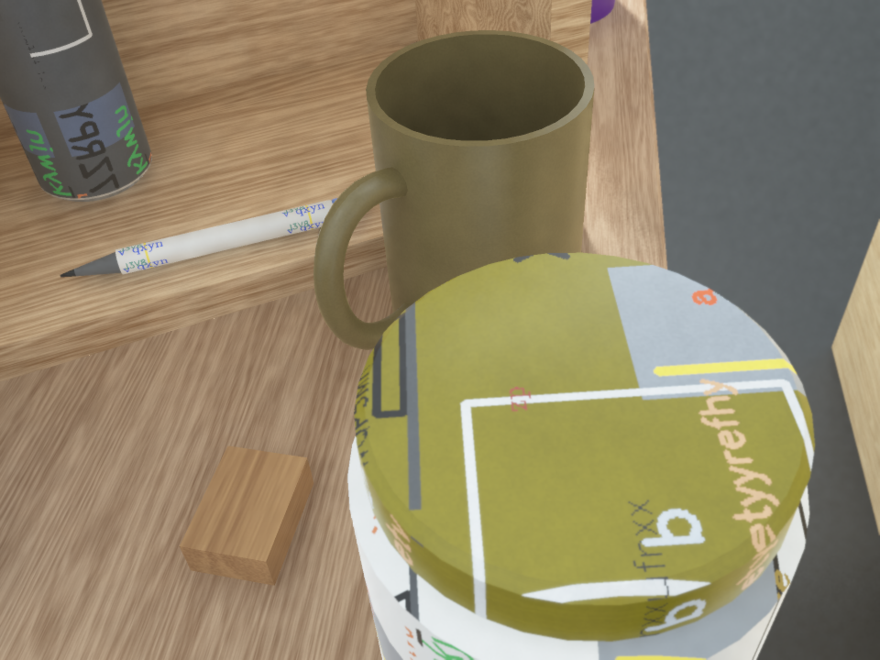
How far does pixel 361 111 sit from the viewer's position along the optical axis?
45.2cm

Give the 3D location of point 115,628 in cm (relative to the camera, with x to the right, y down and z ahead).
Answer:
(-10.1, 9.3, 27.4)

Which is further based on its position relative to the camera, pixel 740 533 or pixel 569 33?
pixel 569 33

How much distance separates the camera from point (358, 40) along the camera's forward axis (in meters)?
0.489

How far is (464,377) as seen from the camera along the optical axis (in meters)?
0.152

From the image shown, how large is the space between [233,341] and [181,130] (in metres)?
0.144

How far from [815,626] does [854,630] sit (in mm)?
41

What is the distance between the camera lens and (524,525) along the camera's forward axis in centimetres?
13.1

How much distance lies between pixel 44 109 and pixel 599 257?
0.947 ft

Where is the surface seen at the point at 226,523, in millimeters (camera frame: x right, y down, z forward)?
(-68, 62, 282)

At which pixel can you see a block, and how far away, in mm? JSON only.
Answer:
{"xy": [248, 515], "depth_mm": 284}

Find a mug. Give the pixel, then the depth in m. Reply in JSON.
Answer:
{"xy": [461, 181], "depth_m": 0.273}

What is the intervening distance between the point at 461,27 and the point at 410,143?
0.186m

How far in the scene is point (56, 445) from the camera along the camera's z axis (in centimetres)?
32.8

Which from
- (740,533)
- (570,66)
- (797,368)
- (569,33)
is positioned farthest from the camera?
(797,368)

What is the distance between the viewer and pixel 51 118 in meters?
0.372

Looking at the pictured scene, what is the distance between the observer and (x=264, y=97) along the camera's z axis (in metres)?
0.467

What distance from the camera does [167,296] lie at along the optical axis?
14.08 inches

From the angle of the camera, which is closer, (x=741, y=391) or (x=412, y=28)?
(x=741, y=391)
